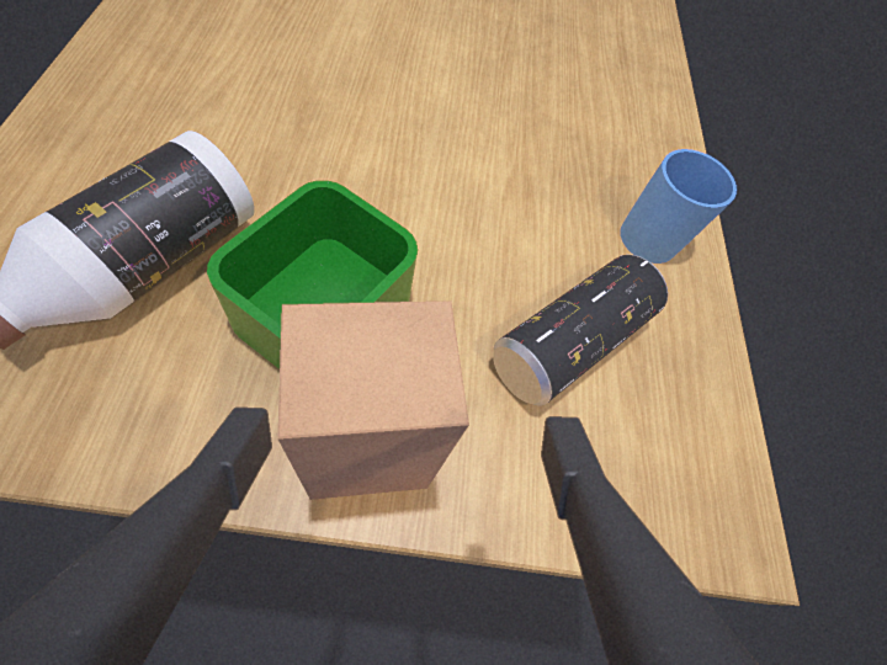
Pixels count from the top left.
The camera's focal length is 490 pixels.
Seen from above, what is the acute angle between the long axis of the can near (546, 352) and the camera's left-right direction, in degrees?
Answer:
39
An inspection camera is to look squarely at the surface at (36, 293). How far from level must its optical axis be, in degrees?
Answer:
39
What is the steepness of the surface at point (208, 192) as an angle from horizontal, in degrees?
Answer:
50
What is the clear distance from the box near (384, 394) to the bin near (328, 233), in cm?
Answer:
1.4
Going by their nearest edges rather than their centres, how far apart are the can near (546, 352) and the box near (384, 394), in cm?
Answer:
5.7
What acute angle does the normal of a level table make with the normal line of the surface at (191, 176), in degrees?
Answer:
27
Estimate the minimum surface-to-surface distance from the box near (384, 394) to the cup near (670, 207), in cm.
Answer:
23.3
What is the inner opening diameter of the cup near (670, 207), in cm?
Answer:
5.4
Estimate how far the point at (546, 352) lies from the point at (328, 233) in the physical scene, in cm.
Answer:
18.8
